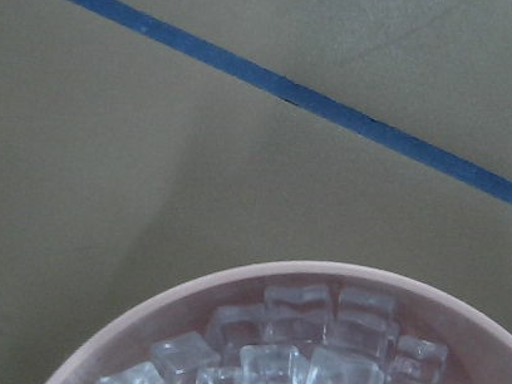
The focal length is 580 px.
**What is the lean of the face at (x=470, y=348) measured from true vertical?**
about 13 deg

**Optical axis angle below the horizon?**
about 87 deg

